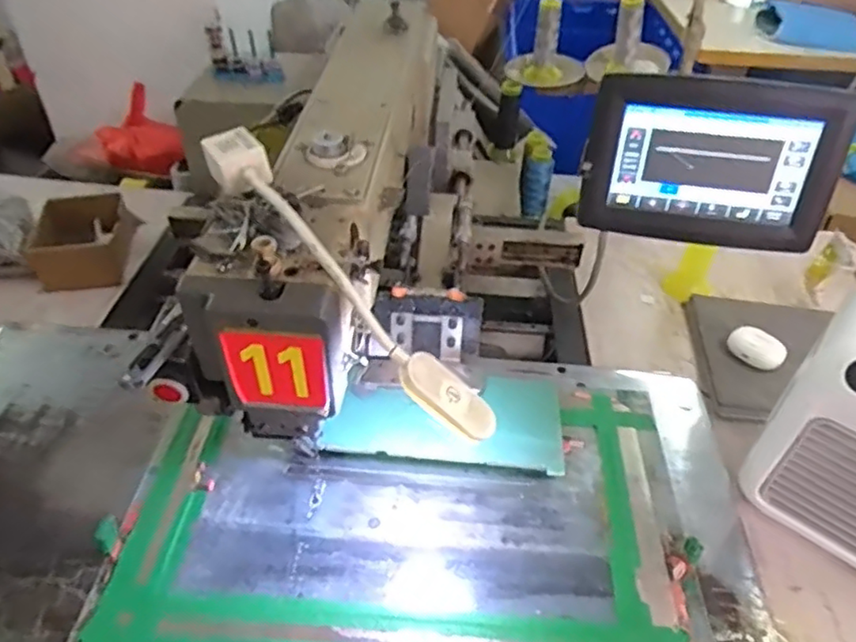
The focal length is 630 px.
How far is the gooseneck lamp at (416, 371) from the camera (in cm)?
45.3
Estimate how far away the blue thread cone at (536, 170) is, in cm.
106.5
